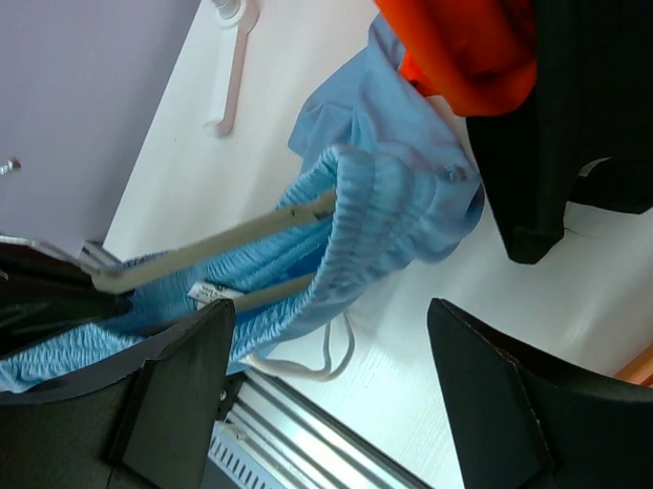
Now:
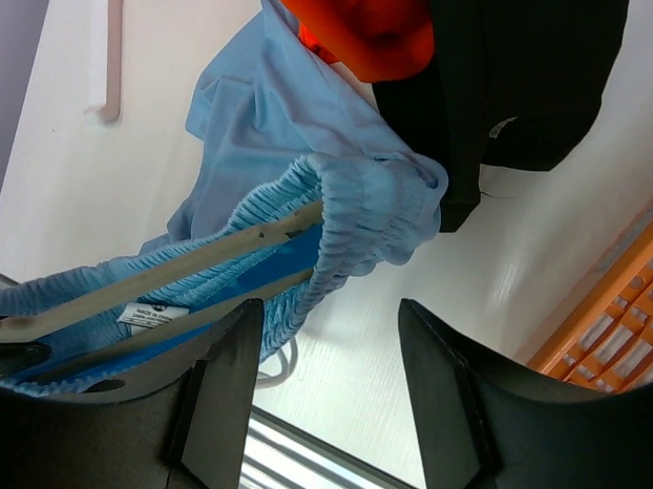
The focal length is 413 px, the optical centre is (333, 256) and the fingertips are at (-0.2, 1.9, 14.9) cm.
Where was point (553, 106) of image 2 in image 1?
[650, 150]
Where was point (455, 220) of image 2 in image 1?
[534, 253]
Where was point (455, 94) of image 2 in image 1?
[549, 132]
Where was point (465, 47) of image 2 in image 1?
[565, 92]
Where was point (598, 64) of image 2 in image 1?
out of view
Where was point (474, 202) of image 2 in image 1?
[555, 235]
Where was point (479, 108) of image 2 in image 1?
[571, 146]
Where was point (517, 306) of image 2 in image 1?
[594, 345]
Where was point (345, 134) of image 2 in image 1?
[421, 151]
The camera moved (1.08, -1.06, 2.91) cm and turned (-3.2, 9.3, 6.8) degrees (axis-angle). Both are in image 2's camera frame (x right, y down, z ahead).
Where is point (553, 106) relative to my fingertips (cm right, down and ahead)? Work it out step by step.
Match in image 1: (650, 150)
Lens distortion: small
Without the rotation = (650, 150) rotated by (3.2, -9.3, -6.8) degrees = (545, 107)
Parallax in x = 545 − 553 = -8 px, too small to triangulate
Estimated depth ≈ 23.9 cm
Right of the camera ≈ 12.9 cm
Down from the camera ≈ -8.8 cm
Offset = (right, down, depth) − fingertips = (12.9, -8.8, 23.9) − (-0.2, 1.9, 14.9) = (13.1, -10.7, 9.0) cm
Would the fingertips close on that exact spot? no
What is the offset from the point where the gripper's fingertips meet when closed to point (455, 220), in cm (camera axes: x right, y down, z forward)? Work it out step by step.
Match in image 1: (534, 253)
Lens distortion: small
Without the rotation = (534, 253) rotated by (3.2, -9.3, -6.8) degrees = (454, 212)
Parallax in y = 212 − 220 = -8 px, too small to triangulate
Estimated depth ≈ 34.9 cm
Right of the camera = (x − centre x) × depth ÷ focal length = (455 − 333) × 34.9 ÷ 413 = 10.3 cm
Down from the camera = (y − centre y) × depth ÷ focal length = (220 − 256) × 34.9 ÷ 413 = -3.0 cm
Offset = (right, down, depth) − fingertips = (10.3, -3.0, 34.9) − (-0.2, 1.9, 14.9) = (10.5, -4.9, 20.0) cm
Would the fingertips close on that exact spot? no
